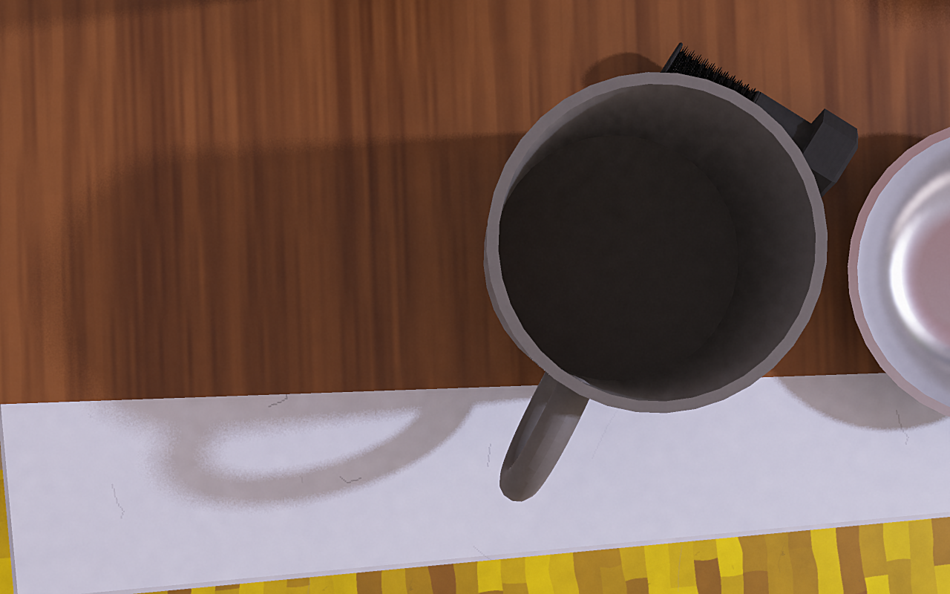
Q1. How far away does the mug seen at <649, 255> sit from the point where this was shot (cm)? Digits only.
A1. 43.2

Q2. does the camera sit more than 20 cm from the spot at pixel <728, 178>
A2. Yep.

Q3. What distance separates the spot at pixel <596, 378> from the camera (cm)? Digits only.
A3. 43.2

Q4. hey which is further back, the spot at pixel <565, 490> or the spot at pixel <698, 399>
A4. spot at pixel <565, 490>

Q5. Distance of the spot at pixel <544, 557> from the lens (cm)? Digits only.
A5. 120.9

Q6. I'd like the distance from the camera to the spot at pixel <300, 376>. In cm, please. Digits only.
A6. 43.6

